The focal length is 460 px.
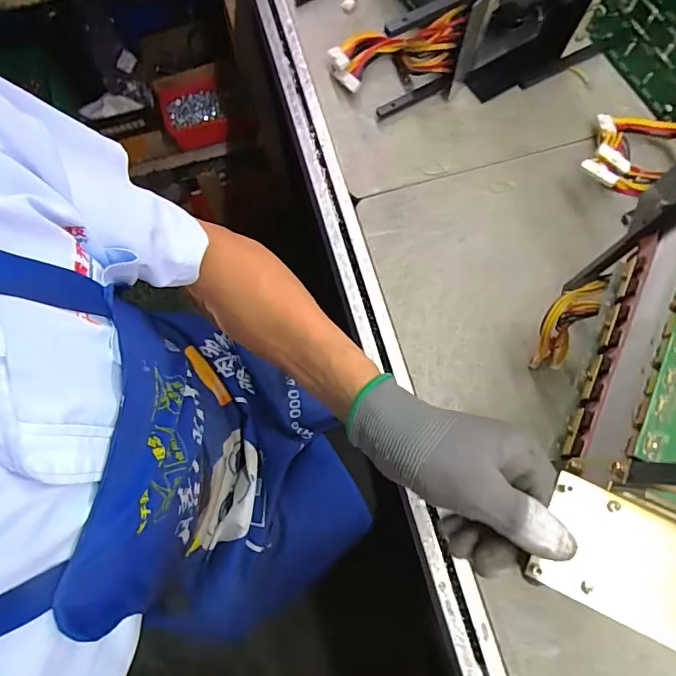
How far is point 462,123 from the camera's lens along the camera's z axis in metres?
0.57

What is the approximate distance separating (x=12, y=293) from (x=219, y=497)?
0.36m

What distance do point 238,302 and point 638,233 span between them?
34.2cm

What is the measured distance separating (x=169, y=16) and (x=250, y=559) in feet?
3.38

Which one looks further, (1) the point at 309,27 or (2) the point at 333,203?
(1) the point at 309,27

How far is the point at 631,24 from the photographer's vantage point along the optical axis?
56.2 cm

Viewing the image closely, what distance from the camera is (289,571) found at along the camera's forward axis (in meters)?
0.55

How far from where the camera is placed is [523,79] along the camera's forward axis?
0.60 metres

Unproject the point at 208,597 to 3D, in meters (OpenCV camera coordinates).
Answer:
(-0.143, 0.288, 0.513)

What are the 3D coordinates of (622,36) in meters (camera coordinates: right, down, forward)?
(0.356, -0.377, 0.578)

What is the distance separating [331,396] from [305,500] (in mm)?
275

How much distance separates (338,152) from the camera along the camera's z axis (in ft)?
1.88

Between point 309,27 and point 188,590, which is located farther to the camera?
point 309,27

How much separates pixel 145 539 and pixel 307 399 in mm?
296

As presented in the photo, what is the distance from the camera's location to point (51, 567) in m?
0.23

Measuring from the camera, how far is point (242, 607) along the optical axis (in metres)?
0.52

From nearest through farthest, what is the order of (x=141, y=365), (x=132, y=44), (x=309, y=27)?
(x=141, y=365)
(x=309, y=27)
(x=132, y=44)

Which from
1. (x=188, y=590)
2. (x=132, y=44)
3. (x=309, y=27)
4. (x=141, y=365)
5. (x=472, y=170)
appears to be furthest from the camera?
(x=132, y=44)

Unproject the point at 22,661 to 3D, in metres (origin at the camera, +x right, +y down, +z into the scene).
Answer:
(-0.153, 0.156, 0.224)

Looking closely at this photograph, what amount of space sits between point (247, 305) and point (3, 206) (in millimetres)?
174

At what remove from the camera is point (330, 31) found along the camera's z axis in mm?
623

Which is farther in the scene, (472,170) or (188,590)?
(472,170)

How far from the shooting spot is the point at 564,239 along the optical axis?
545mm
